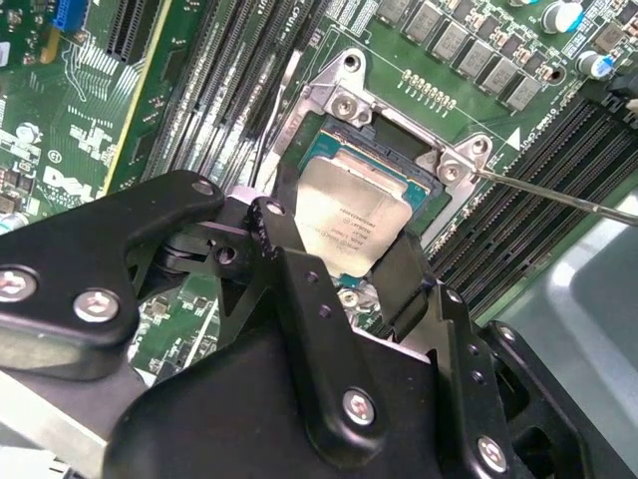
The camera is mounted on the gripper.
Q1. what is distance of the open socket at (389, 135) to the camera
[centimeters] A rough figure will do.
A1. It's 15 cm away.

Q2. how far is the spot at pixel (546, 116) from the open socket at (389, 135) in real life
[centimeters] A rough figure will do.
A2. Approximately 6 cm.

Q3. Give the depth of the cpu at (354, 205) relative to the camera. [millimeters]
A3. Approximately 151 mm.

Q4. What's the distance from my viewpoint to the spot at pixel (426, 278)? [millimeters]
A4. I'd say 130 mm.

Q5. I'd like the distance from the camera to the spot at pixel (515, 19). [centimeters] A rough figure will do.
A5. 13 cm from the camera.

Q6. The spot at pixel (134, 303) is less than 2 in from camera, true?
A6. No.

